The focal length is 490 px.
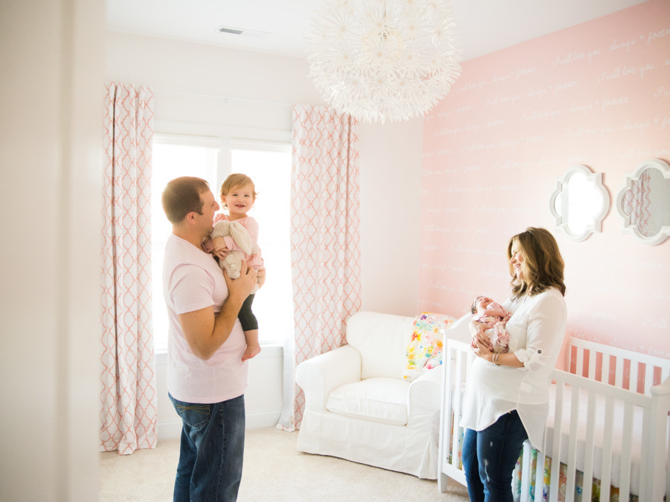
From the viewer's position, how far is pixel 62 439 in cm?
38

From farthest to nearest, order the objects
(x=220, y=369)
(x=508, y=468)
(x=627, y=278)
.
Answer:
(x=627, y=278), (x=508, y=468), (x=220, y=369)

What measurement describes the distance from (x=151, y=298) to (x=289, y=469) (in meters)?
1.41

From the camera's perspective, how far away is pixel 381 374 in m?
3.55

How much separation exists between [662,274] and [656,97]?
92cm

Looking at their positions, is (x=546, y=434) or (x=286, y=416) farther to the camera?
(x=286, y=416)

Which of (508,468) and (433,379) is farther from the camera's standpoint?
(433,379)

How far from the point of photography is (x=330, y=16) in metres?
1.90

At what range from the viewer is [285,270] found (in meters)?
3.74

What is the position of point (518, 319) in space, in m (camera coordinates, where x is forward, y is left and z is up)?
(1.92, -0.72, -0.27)

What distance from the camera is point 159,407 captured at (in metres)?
3.35

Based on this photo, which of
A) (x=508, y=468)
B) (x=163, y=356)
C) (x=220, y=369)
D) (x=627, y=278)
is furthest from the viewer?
(x=163, y=356)

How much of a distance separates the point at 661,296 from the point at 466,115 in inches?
74.1

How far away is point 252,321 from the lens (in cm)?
168

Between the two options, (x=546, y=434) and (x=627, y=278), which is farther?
(x=627, y=278)

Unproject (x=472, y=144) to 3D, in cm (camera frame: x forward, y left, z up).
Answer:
(370, -104, 81)

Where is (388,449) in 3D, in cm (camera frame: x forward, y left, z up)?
(295, -32, -120)

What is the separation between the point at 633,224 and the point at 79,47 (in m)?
2.91

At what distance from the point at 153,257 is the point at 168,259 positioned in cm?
209

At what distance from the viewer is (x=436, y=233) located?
4.05 m

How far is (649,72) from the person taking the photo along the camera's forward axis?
2584mm

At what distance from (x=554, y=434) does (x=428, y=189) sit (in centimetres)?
241

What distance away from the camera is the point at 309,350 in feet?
12.0
